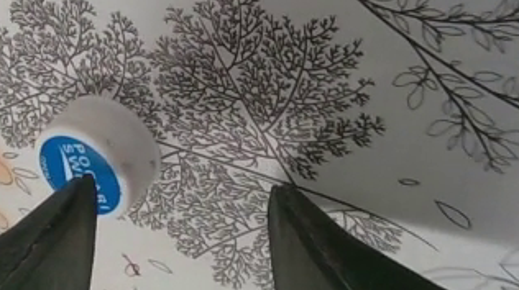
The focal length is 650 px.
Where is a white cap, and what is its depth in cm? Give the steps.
Location: (96, 136)
Endpoints: (58, 115), (140, 197)
Size in the image = √((140 − 58)² + (197 − 115)²) = 116 px
True size ≈ 2.9 cm
Depth = focal length × true size ÷ size in the image = 650 × 2.9 ÷ 116 = 16.2 cm
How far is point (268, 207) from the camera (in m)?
0.151
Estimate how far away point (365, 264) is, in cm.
9.3
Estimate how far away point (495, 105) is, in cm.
11.7
